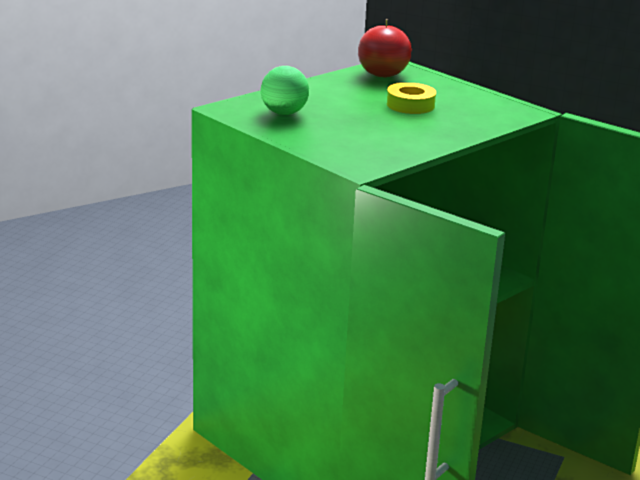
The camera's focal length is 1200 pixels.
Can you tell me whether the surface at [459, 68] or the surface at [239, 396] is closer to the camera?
the surface at [239, 396]
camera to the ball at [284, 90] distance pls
1.37 metres
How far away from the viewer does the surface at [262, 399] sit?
1.47 metres
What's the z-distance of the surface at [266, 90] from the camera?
1.38 metres
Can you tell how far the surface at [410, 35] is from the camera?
1.94 metres
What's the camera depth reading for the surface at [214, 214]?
1.44 metres
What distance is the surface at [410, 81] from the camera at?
1.54 metres
